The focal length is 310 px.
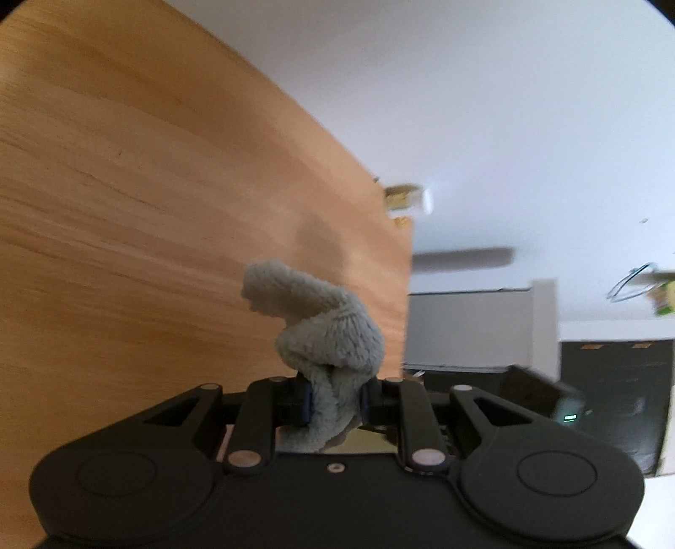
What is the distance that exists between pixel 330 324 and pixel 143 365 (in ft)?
0.53

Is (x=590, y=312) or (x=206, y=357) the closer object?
(x=206, y=357)

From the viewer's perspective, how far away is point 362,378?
0.11 meters

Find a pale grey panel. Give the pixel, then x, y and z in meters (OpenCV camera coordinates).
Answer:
(468, 330), at (0.276, 0.094, 0.610)

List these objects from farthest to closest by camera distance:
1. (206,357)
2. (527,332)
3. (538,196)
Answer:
(527,332), (538,196), (206,357)

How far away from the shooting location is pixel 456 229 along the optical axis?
0.61m

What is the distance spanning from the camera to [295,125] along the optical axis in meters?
0.32

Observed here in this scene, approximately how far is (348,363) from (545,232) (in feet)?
2.05

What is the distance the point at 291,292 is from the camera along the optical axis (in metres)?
0.12

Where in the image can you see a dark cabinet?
(612, 380)

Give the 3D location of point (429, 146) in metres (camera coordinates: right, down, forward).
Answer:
(0.127, -0.186, 0.384)

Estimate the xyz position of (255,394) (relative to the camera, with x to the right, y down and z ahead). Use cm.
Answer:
(-2.4, 3.3, 8.8)

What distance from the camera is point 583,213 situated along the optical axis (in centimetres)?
43.5

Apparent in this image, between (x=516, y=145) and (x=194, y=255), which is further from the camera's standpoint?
(x=516, y=145)

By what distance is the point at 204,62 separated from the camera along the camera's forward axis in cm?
21.6

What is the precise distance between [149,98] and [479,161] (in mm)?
408

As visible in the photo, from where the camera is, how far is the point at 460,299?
25.41 inches

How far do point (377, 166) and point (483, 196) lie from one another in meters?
0.19

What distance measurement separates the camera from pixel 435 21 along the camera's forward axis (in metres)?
0.19
